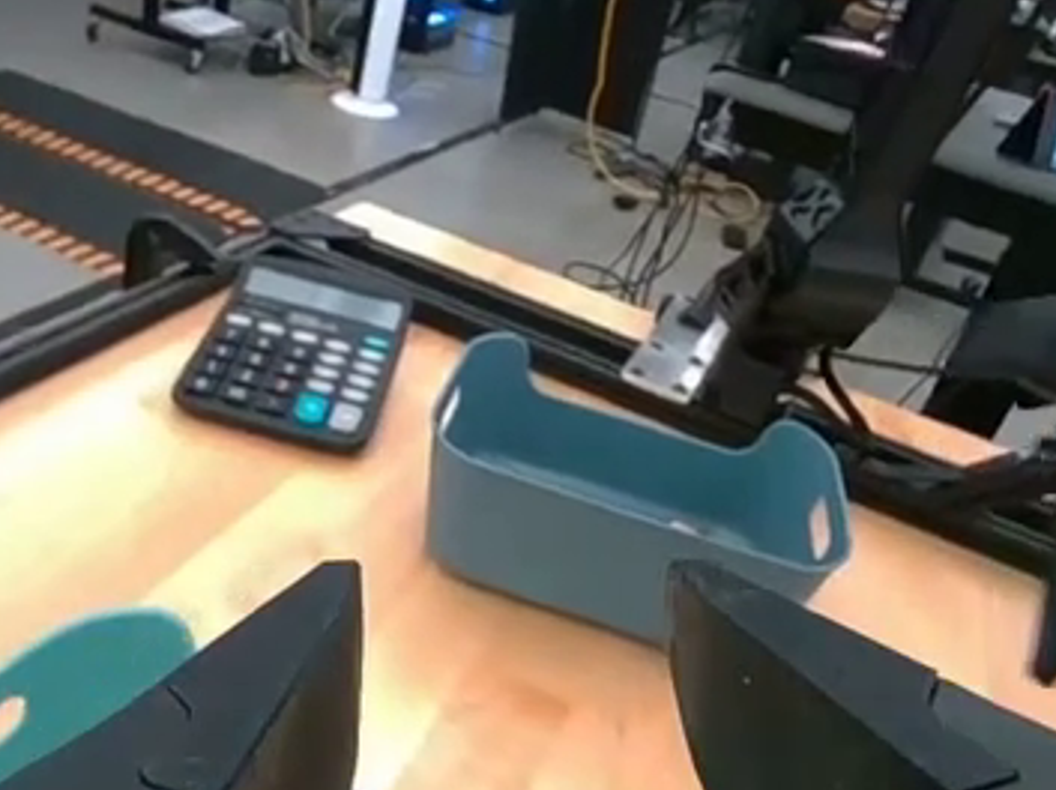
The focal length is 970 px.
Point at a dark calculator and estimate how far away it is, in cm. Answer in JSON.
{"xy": [288, 369], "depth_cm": 58.7}
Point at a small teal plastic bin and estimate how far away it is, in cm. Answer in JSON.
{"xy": [554, 510], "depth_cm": 43.8}
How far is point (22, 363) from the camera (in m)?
0.548
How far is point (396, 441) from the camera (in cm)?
58.5
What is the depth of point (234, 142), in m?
3.468
